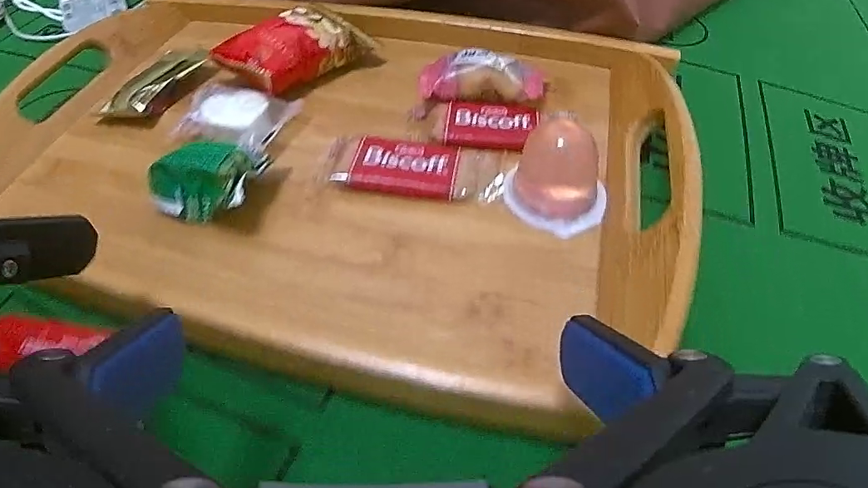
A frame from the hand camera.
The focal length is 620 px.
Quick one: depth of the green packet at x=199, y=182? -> Roughly 0.254 meters.
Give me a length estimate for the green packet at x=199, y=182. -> Roughly 0.049 meters.
